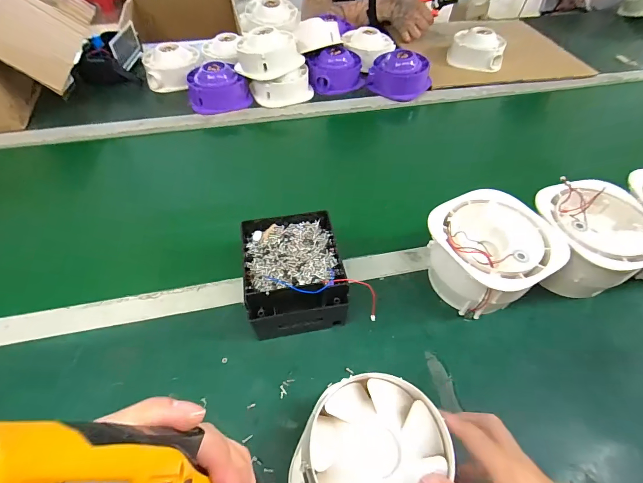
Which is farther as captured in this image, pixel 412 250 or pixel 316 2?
pixel 316 2

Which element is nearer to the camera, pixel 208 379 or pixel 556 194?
pixel 208 379

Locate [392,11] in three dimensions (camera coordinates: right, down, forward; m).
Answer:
(0.206, -0.667, 0.980)

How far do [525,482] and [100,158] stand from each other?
0.934 m

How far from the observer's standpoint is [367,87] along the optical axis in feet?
2.734

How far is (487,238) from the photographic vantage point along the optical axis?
1.441 ft

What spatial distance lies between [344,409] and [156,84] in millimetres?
820

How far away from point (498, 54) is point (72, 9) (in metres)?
1.101

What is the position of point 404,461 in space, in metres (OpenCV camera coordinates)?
(0.068, 0.180, 0.276)

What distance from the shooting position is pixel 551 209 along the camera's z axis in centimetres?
44.5

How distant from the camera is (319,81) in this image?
2.646 feet

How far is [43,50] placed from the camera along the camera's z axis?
27.08 inches

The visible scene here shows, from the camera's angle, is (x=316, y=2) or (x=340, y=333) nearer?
(x=340, y=333)

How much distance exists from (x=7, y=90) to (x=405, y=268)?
0.815m

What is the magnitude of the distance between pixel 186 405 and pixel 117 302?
360 millimetres

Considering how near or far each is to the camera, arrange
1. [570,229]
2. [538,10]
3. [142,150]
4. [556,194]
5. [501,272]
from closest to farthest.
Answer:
[501,272] → [570,229] → [556,194] → [142,150] → [538,10]

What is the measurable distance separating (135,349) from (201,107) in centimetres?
55.0

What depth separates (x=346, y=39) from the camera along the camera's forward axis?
35.28 inches

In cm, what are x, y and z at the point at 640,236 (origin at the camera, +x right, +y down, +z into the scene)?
(40.3, -0.7, 42.6)

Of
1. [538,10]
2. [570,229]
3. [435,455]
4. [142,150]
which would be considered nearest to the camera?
[435,455]

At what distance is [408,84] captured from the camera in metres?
0.808

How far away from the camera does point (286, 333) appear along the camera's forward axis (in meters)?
0.409

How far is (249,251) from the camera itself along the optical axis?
17.05 inches
